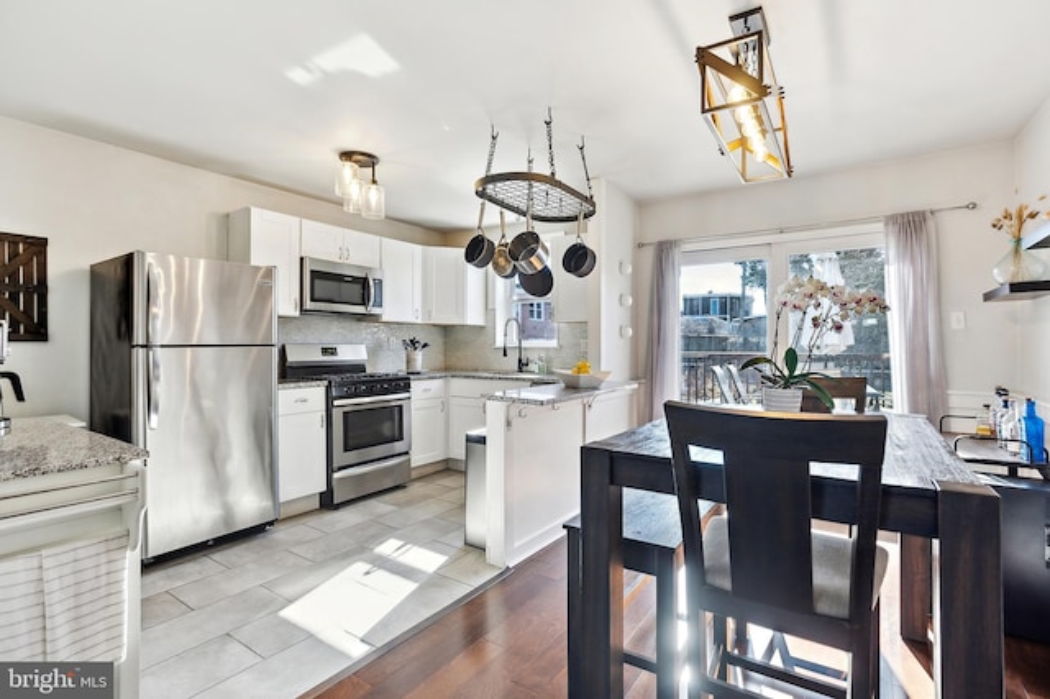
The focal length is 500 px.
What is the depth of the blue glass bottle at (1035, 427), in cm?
244.5
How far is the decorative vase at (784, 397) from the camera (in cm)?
168.1
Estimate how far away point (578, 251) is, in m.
3.08
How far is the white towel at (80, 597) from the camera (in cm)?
149.0
